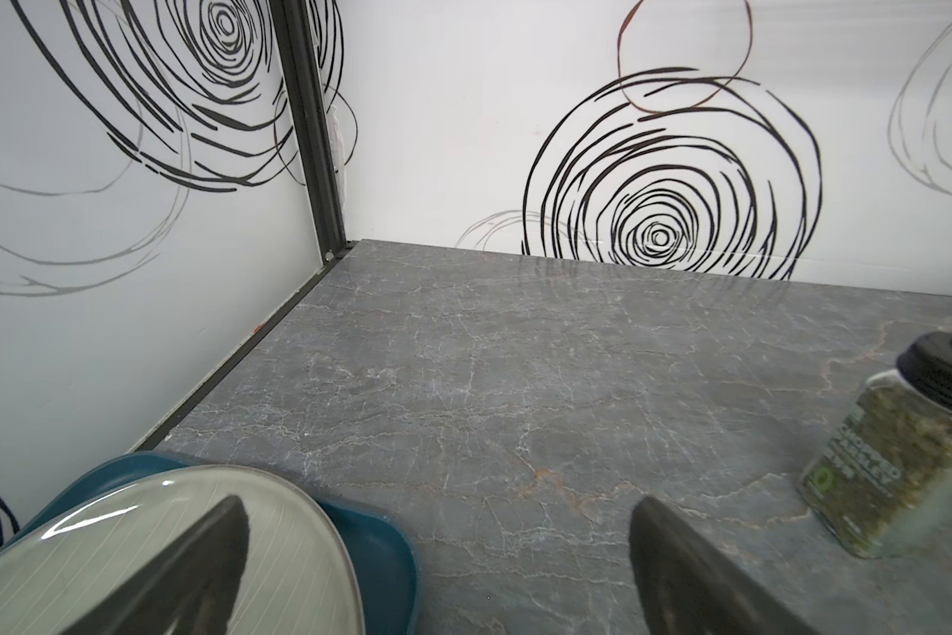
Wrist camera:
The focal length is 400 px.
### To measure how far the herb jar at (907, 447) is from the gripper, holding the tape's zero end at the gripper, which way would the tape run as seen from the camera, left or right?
right

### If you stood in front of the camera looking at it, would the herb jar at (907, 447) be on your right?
no

